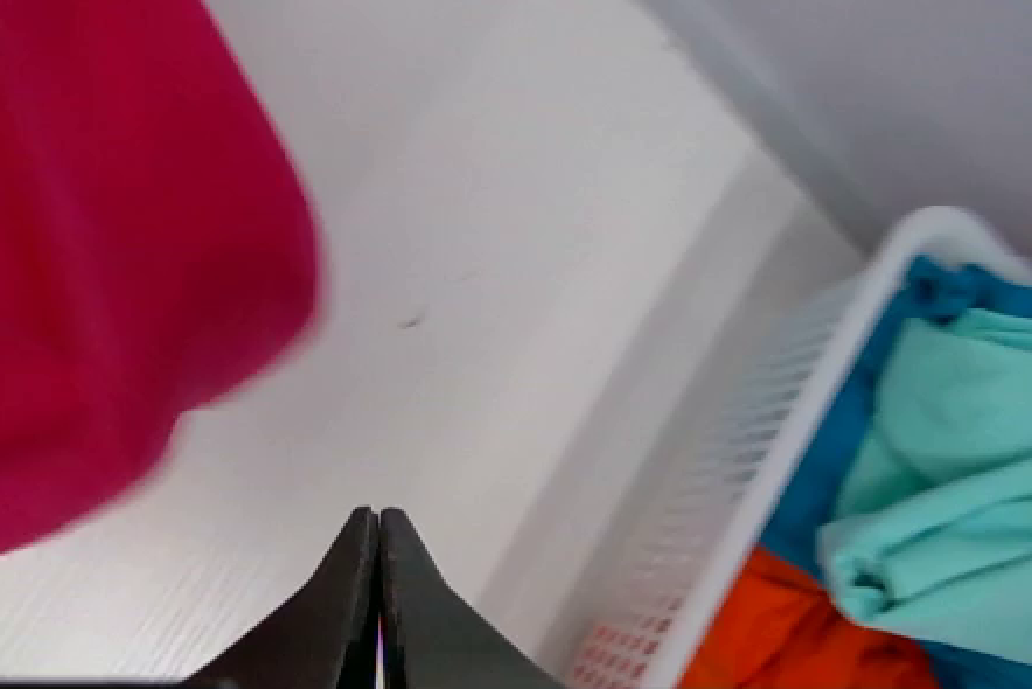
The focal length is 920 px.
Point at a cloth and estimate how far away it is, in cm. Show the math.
Pixel: (981, 538)
Edges: (977, 311), (977, 650)
Size in the image = 650 − 311 = 339 px
Real size ≈ 14.7 cm
Depth = focal length × real size ÷ size in the image = 920 × 14.7 ÷ 339 = 39.9 cm
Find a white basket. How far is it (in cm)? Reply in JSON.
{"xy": [675, 564], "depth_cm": 41.5}
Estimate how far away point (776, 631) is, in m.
0.442
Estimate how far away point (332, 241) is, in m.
0.391
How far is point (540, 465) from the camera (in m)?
0.425
